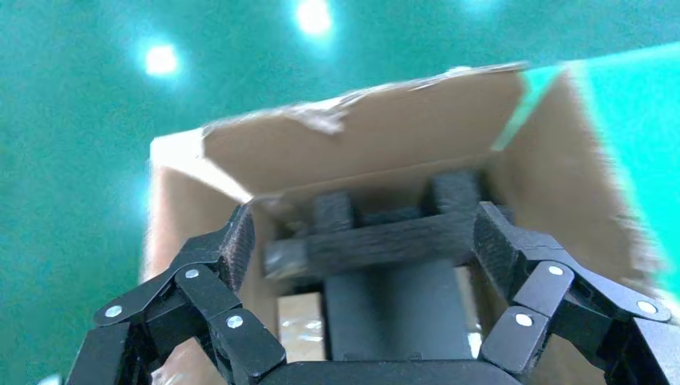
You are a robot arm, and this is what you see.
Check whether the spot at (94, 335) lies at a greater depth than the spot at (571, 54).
no
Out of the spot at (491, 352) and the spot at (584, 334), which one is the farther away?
the spot at (584, 334)
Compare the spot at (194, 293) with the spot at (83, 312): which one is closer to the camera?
the spot at (194, 293)
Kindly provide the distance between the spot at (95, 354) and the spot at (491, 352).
roughly 9.1 centimetres
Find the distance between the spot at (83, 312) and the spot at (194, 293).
roughly 35.1 centimetres
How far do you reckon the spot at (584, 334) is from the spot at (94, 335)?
roughly 13.3 centimetres
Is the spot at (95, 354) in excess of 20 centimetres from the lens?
no
